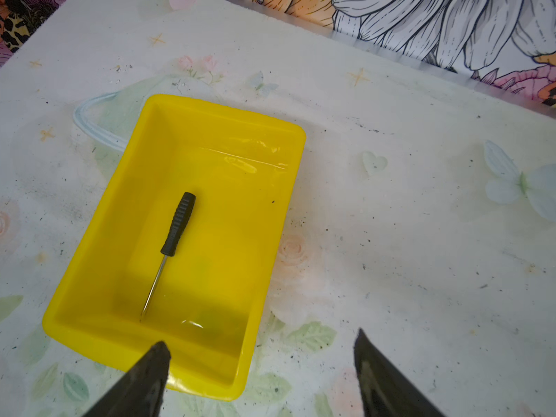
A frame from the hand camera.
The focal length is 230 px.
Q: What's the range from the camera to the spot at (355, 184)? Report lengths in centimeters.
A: 31.3
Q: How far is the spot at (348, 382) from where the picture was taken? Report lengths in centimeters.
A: 24.1
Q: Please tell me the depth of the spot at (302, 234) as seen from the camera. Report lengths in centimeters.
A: 28.9
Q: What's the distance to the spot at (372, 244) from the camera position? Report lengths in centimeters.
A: 28.9
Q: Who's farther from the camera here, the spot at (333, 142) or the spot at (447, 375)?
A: spot at (333, 142)
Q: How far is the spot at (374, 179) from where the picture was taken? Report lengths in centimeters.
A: 31.6
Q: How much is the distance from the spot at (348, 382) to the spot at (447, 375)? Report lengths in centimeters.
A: 10.4
